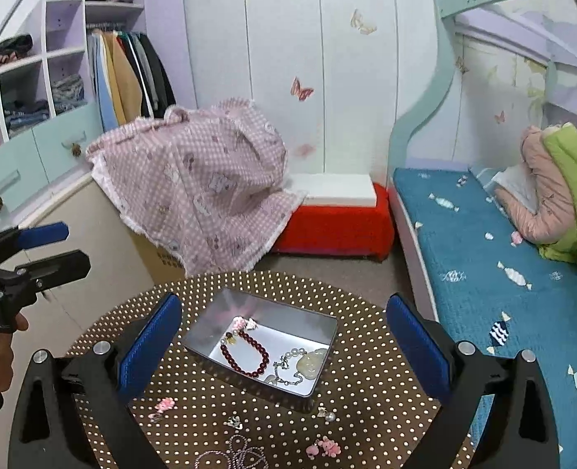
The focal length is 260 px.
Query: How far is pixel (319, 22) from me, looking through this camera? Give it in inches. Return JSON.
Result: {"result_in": 38.0}
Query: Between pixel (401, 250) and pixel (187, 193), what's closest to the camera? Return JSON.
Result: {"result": "pixel (187, 193)"}
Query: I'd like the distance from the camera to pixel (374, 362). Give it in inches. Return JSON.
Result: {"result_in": 10.5}
